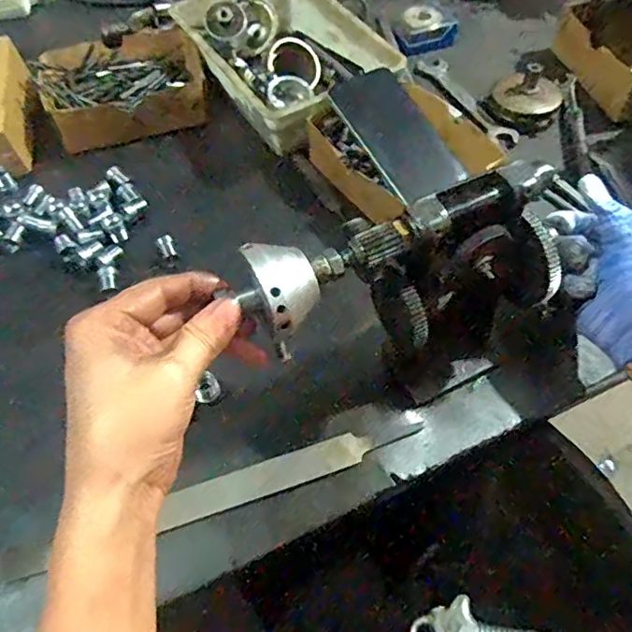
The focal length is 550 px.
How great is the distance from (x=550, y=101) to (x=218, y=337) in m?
0.523

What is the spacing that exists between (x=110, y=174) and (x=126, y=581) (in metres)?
0.440

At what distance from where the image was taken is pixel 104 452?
0.231m

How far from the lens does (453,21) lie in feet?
2.305

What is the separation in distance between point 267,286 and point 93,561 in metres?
0.140

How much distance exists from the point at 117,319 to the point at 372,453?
0.224 meters

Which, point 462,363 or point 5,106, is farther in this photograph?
point 5,106

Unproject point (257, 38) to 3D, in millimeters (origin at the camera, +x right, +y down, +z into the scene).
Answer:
(-75, -354, 704)

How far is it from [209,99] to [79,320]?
0.433 meters

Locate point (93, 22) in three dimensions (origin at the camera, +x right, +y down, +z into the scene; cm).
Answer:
(-30.2, -39.7, 74.9)

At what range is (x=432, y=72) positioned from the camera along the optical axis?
0.690 meters

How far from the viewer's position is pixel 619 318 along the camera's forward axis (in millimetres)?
395

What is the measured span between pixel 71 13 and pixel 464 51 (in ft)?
1.759

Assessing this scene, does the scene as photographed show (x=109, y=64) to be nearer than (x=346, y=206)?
No

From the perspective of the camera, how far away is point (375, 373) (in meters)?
0.438

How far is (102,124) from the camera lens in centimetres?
59.3

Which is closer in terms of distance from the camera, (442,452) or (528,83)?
(442,452)

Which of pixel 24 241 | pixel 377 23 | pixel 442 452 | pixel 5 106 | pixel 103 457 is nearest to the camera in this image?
pixel 103 457

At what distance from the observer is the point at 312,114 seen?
54.9 centimetres

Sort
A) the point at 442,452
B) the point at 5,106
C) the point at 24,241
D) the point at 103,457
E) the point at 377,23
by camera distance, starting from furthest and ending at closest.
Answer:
the point at 377,23 → the point at 5,106 → the point at 24,241 → the point at 442,452 → the point at 103,457

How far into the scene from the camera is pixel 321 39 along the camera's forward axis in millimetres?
685

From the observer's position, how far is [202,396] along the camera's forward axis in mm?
430

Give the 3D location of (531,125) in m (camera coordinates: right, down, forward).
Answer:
(0.239, -0.211, 0.613)
